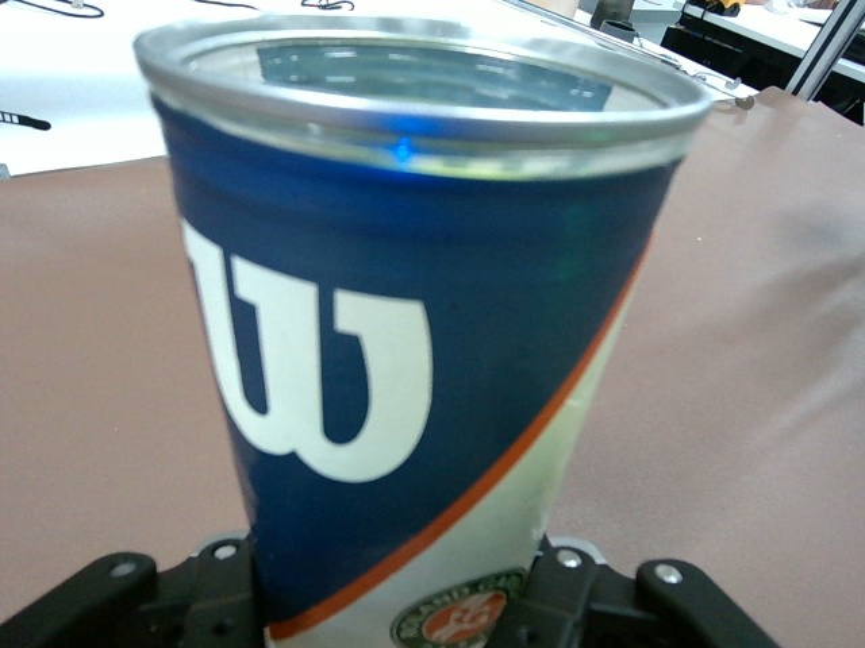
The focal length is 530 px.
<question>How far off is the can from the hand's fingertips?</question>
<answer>roughly 13.2 cm</answer>
